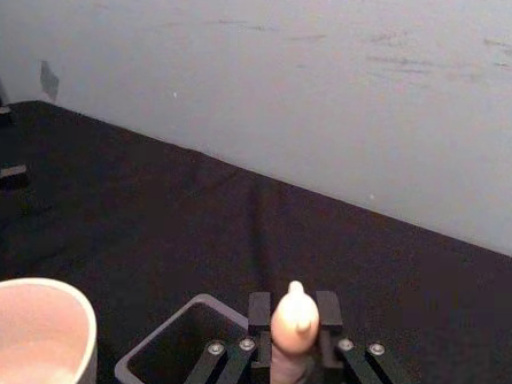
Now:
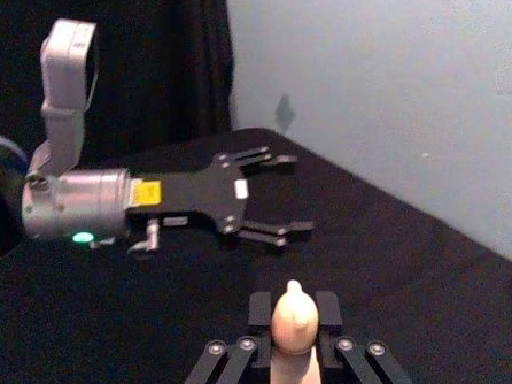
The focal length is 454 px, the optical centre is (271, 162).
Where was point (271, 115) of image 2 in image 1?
[37, 85]
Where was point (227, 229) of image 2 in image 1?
out of view
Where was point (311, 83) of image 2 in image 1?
[64, 43]
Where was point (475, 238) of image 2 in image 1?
[229, 162]
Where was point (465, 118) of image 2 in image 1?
[196, 53]
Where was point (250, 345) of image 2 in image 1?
on the gripper
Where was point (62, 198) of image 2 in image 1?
out of view
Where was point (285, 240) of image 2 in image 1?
out of view
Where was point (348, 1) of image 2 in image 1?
out of view
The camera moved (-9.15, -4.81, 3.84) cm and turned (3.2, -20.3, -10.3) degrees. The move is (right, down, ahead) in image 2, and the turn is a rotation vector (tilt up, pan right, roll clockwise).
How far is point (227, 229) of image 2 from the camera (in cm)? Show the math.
Match in image 1: out of view, so can't triangulate
Depth ≈ 34.8 cm
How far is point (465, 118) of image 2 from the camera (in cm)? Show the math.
Match in image 1: (196, 53)
Lens distortion: small
With the camera's turn undone = (196, 53) rotated by (-3.2, 20.3, 10.3) degrees = (376, 81)
Parallax in x = 376 - 465 = -89 px
Pixels from centre = 376 - 271 = 105 px
Depth = (focal length × move right - pixels from centre × move ahead) / parallax = (454 × (-9.15) - 105 × 3.84) / (-89) = (-4154.1 - 403.2) / (-89) = -4557.3 / (-89) = 51.2 cm
